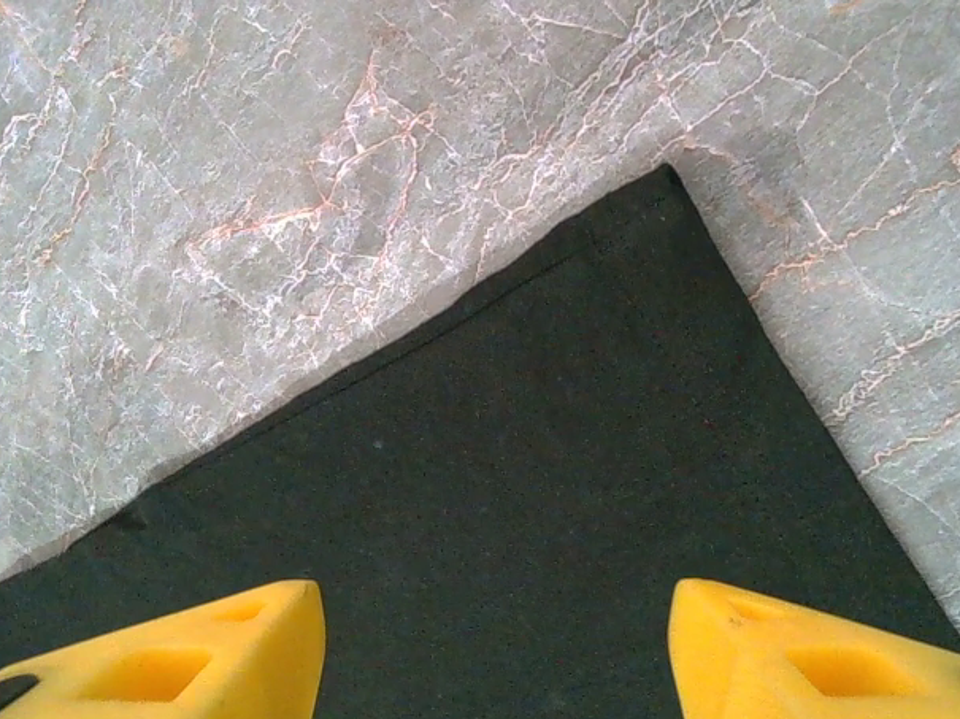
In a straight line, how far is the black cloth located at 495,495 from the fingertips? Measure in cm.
The Euclidean distance from the gripper fingertips to the black cloth located at 495,495 is 7.3 cm.
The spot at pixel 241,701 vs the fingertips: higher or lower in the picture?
In the picture, the spot at pixel 241,701 appears lower than the fingertips.
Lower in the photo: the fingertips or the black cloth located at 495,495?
The fingertips are lower in the photo.
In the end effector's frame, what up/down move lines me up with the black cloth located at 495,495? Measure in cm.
For the arm to point straight at the black cloth located at 495,495, its up/down shift in the tool frame is 2.9 cm down.
